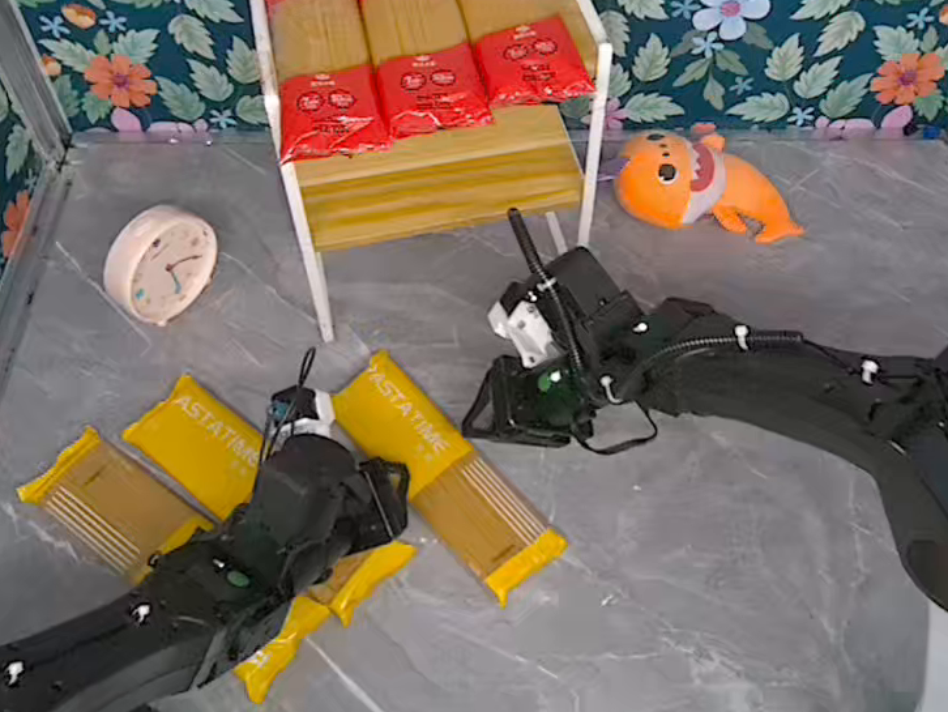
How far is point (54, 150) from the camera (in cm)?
126.5
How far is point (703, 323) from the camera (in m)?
0.685
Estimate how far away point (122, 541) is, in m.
0.882
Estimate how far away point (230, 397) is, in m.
1.006
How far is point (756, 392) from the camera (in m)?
0.613
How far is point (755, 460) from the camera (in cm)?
95.9
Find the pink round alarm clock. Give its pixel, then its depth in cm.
(163, 260), 101.1 cm
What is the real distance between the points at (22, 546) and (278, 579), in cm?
37.4
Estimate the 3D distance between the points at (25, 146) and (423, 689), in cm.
83.7
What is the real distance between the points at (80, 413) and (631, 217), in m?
0.638
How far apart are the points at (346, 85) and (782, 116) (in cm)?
69.8
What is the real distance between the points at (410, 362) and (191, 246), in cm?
27.2
